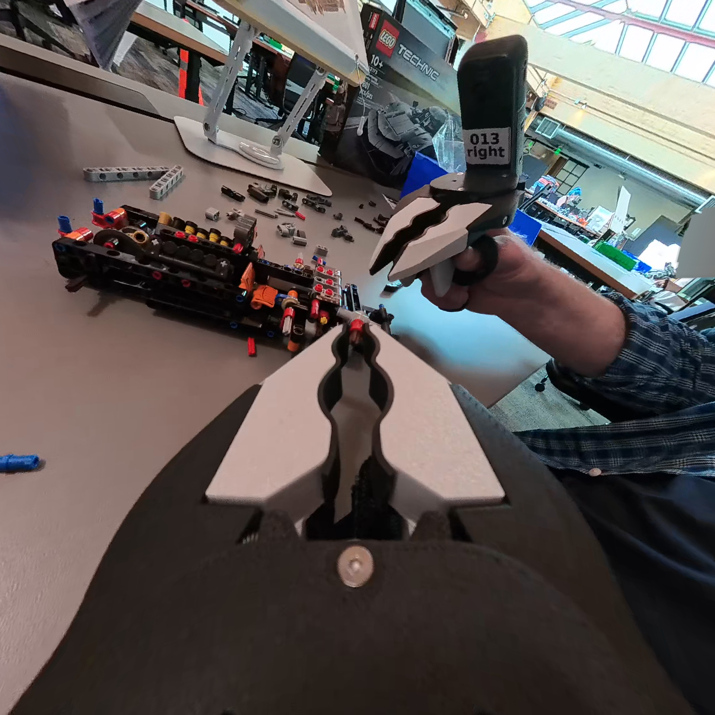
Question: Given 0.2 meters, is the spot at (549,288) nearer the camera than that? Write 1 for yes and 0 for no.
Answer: 0

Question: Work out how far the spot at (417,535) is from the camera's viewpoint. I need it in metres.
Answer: 0.056

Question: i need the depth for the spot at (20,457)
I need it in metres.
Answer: 0.113

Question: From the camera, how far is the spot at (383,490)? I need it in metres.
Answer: 0.074

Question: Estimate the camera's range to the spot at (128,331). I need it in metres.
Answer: 0.174

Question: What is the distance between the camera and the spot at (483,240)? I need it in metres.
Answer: 0.228

